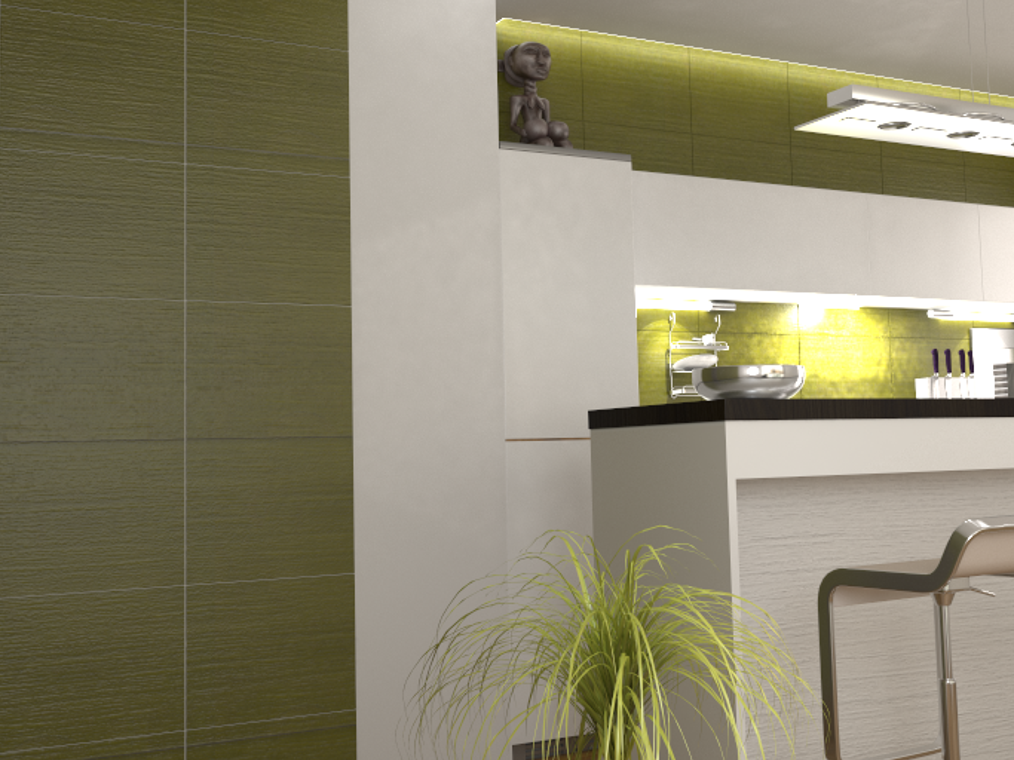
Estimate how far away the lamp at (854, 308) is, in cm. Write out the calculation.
Edges: (799, 308), (858, 308)
Physical size ≈ 26.0 cm
Size in the image = 858 - 799 = 59 px
Focal length ≈ 1320 px
Depth = focal length × physical size / size in the image = 1320 × 26.0 / 59 = 581.7 cm
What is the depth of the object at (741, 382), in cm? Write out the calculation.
Edges: (692, 382), (804, 380)
Physical size ≈ 31.2 cm
Size in the image = √((804 - 692)² + (382 - 380)²) = 112 px
Depth = focal length × physical size / size in the image = 1320 × 31.2 / 112 = 367.7 cm
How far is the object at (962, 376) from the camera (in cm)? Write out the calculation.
Edges: (960, 349), (964, 398)
Physical size ≈ 22.3 cm
Size in the image = √((964 - 960)² + (398 - 349)²) = 49 px
Depth = focal length × physical size / size in the image = 1320 × 22.3 / 49 = 600.7 cm
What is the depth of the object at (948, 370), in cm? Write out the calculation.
Edges: (947, 349), (949, 398)
Physical size ≈ 22.1 cm
Size in the image = √((949 - 947)² + (398 - 349)²) = 49 px
Depth = focal length × physical size / size in the image = 1320 × 22.1 / 49 = 595.3 cm
